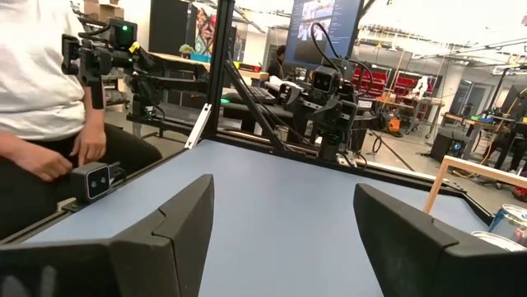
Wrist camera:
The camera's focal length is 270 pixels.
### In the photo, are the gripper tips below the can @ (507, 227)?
No.

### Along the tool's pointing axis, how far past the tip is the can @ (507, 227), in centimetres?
Roughly 15.3 centimetres.

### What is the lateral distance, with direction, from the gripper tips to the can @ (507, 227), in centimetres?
Close to 25.8 centimetres to the right.

